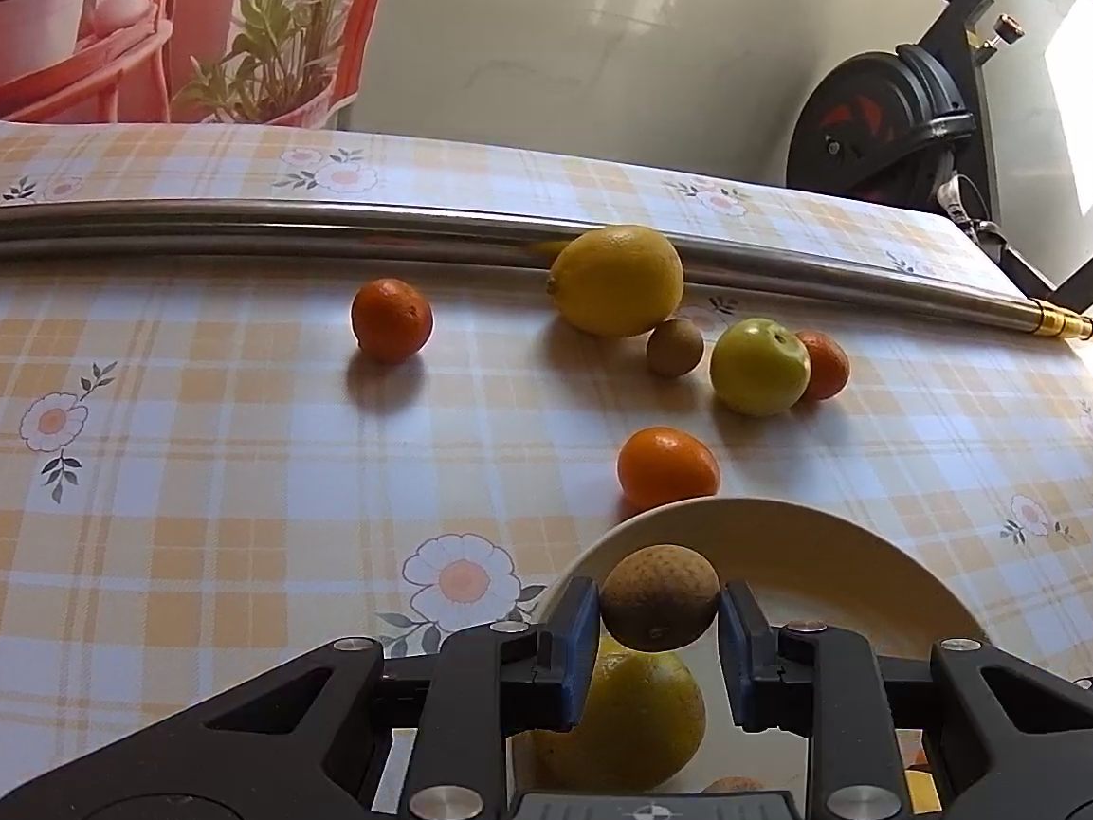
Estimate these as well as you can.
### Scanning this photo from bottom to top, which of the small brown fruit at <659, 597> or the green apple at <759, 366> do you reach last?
The green apple.

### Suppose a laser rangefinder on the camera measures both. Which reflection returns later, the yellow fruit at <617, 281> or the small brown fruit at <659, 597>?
The yellow fruit.

